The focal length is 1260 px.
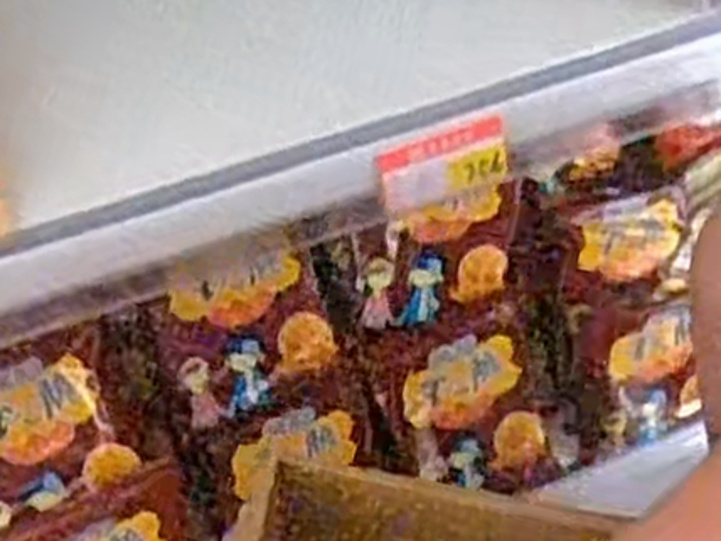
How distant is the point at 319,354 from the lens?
3.009 ft

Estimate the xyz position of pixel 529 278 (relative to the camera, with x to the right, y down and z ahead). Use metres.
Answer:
(0.128, 0.006, 0.953)

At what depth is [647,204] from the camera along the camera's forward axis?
98.5cm

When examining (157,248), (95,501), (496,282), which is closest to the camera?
(157,248)

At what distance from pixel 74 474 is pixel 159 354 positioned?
98 mm

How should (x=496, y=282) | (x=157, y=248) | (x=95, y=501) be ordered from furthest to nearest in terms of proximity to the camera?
1. (x=496, y=282)
2. (x=95, y=501)
3. (x=157, y=248)

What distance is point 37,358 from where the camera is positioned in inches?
33.38

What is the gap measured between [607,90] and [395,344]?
12.26 inches

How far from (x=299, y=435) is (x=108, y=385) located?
0.142m

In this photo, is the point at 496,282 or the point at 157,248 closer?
the point at 157,248

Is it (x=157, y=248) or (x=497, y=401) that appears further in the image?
(x=497, y=401)

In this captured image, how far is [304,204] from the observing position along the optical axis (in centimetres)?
64.9

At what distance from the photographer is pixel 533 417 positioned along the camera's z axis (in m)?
0.971

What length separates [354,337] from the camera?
92.5 centimetres

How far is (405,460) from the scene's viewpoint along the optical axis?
3.109 feet

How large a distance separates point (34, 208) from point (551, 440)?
0.427 metres

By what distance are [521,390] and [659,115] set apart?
0.312 metres

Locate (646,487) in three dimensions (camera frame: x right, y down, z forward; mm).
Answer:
(224, 170, 999)

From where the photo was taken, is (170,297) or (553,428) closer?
(170,297)

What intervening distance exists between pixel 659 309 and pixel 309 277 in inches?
10.71

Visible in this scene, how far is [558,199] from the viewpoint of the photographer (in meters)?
0.946

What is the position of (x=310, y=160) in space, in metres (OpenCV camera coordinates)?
(-0.025, -0.055, 0.631)

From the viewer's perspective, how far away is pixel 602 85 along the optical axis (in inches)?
26.98
